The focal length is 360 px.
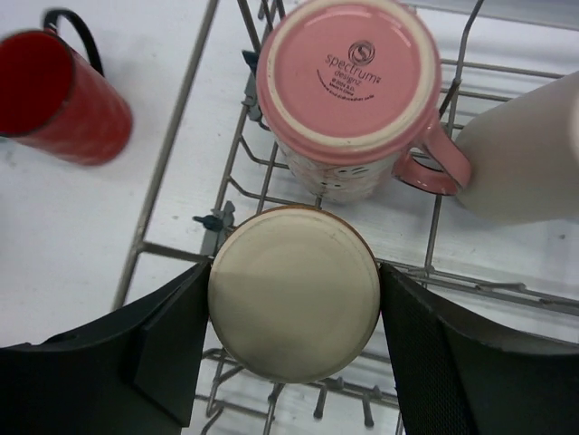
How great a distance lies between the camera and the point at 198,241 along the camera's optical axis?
0.318 metres

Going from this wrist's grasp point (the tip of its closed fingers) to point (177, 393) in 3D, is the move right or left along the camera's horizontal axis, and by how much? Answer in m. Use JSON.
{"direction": "left", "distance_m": 0.035}

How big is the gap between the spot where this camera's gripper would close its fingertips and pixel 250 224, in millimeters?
30

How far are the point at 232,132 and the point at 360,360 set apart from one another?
22.9 centimetres

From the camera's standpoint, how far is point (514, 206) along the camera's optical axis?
0.671 feet

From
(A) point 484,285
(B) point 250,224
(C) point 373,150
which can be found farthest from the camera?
(A) point 484,285

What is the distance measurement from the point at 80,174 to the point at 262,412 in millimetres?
277

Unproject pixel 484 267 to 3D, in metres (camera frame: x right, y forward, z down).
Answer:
(0.152, 0.286, 0.036)

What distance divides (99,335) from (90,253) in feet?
0.961

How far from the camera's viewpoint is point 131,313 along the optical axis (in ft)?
0.304

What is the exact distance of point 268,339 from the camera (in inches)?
5.18

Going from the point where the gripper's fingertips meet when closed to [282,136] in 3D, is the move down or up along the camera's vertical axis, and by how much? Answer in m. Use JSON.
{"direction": "up", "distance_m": 0.058}

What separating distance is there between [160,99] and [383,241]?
0.252 m

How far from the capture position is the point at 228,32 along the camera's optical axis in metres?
0.352

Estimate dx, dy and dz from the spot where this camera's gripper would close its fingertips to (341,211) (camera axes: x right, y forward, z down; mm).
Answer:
(40, 158, -28)

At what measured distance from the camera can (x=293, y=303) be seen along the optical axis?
13.0 cm

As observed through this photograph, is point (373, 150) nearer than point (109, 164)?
Yes

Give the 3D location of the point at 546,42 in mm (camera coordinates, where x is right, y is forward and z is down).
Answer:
(223, 314, -161)

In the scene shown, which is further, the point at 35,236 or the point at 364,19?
the point at 35,236

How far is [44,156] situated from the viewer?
1.149 feet

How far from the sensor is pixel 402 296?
0.365 ft

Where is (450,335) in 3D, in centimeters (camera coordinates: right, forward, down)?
(3.3, 7.5, 2.4)

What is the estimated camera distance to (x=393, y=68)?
0.160 meters

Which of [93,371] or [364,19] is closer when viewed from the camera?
[93,371]

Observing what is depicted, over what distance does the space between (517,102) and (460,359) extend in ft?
0.574

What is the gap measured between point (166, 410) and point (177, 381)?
10 millimetres

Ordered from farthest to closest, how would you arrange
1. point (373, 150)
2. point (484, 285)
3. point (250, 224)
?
point (484, 285) → point (373, 150) → point (250, 224)
